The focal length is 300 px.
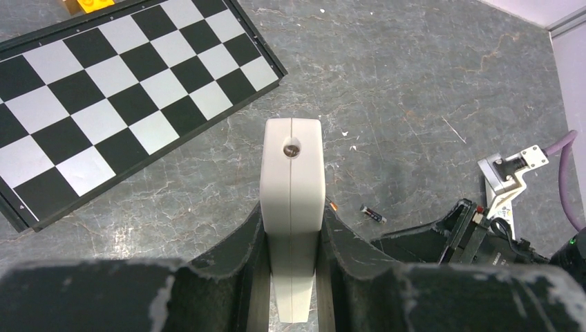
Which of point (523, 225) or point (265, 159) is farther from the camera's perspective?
point (523, 225)

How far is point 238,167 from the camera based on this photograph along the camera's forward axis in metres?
0.373

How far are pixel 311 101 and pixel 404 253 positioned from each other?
23.8 cm

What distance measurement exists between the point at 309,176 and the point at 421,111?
0.478 metres

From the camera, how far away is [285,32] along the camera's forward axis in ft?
1.433

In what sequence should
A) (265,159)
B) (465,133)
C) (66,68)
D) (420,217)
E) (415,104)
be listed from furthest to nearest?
(465,133), (415,104), (420,217), (66,68), (265,159)

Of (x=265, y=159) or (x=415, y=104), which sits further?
(x=415, y=104)

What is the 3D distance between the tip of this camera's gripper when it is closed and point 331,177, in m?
0.276

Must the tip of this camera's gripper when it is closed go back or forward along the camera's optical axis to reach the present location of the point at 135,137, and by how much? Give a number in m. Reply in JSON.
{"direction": "forward", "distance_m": 0.152}

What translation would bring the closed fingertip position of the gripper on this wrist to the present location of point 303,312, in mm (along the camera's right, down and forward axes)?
(5, 67, 26)

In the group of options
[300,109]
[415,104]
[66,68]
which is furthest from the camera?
[415,104]

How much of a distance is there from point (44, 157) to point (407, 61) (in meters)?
0.523

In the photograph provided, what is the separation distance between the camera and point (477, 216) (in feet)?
0.951

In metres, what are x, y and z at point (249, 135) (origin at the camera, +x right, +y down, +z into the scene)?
(-0.063, -0.040, 0.386)

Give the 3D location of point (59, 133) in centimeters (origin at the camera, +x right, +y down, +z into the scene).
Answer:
(-22.4, -3.1, 27.7)

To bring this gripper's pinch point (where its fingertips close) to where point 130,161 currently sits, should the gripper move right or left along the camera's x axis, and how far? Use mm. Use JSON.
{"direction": "left", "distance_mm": 165}

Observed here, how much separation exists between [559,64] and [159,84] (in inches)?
35.99

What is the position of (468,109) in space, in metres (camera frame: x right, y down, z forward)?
(0.322, -0.108, 0.560)

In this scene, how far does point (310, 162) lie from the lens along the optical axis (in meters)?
0.096

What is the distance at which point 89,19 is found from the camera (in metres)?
0.305

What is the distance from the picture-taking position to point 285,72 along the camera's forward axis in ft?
1.249

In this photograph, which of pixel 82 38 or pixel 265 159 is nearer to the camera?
pixel 265 159

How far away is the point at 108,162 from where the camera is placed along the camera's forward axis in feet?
0.945

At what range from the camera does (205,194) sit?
35.2 centimetres

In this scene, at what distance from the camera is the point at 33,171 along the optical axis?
0.264 meters

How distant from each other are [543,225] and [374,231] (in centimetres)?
40.2

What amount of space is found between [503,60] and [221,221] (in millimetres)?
670
